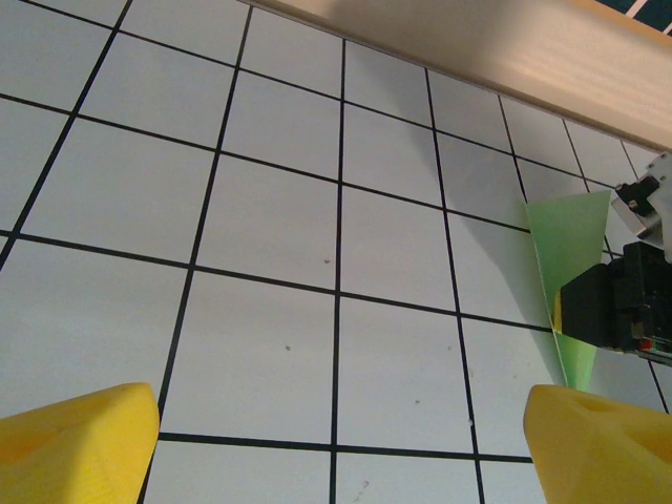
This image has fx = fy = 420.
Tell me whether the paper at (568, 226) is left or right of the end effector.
right
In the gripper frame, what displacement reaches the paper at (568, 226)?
right: 8.3 inches / down: 2.9 inches / forward: 11.1 inches
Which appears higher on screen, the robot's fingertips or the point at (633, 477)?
the robot's fingertips
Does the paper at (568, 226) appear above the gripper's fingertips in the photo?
yes
